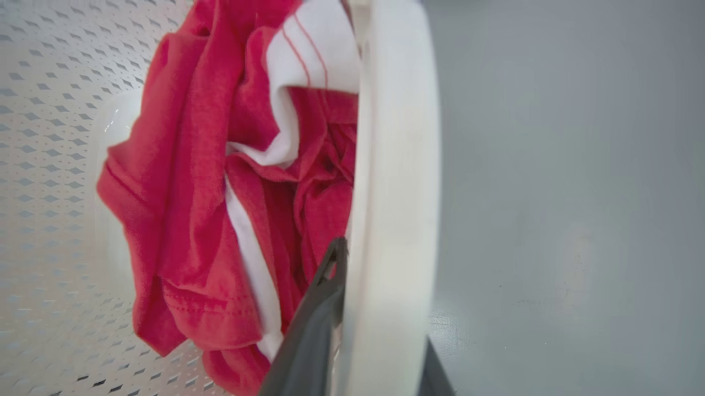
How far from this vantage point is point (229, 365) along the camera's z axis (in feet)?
0.447

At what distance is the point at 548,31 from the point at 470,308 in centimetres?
19.1

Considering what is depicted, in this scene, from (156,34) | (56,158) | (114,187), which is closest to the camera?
(114,187)

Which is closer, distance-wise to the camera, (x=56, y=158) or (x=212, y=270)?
(x=212, y=270)

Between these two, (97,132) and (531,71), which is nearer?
(531,71)

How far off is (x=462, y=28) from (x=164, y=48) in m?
0.175

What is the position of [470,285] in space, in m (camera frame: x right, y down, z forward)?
(0.083, 0.061, 0.190)

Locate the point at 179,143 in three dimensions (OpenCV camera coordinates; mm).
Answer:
(-61, -20, 97)

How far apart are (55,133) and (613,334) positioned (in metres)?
0.434

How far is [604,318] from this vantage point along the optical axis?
0.173 meters

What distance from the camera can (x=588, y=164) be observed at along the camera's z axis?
6.63 inches

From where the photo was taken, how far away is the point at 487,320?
7.47 inches

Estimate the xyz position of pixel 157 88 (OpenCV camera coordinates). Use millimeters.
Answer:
(-69, -40, 96)

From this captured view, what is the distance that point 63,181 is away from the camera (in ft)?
0.711

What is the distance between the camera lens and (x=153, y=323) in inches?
5.29

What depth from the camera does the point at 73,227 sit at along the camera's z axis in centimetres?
22.4

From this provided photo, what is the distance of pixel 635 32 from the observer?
157 millimetres

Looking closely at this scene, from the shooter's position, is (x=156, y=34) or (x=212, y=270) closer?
(x=212, y=270)

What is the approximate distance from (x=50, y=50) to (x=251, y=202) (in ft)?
0.672

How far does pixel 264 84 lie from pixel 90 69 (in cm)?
19.3

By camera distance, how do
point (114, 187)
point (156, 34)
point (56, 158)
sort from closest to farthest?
1. point (114, 187)
2. point (156, 34)
3. point (56, 158)

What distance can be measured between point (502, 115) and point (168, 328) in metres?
0.231

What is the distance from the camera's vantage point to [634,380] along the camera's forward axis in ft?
0.557
